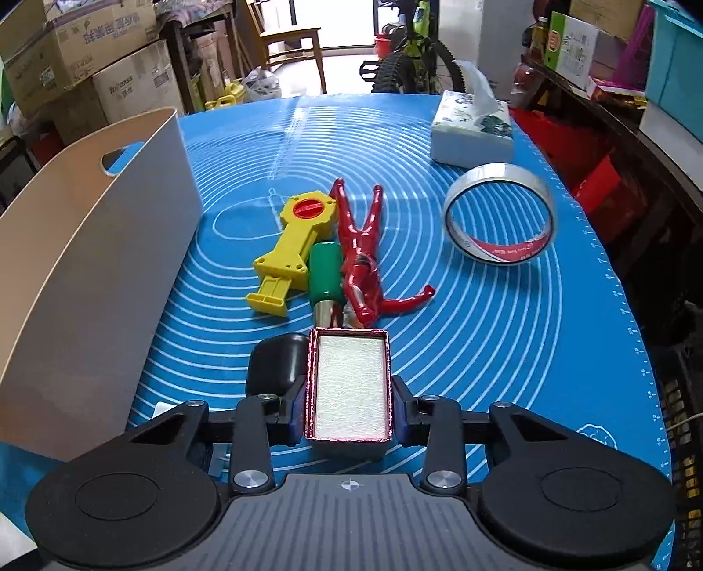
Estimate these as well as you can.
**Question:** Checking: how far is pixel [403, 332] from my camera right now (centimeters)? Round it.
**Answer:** 22 centimeters

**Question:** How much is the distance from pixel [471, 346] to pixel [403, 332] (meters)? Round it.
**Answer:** 0.05 meters

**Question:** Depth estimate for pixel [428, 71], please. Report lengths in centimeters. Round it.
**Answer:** 73 centimeters

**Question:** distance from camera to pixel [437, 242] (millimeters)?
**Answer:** 260 millimeters

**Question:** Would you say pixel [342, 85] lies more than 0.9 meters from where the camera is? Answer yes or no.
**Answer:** Yes

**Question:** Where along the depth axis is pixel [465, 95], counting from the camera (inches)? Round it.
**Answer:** 13 inches

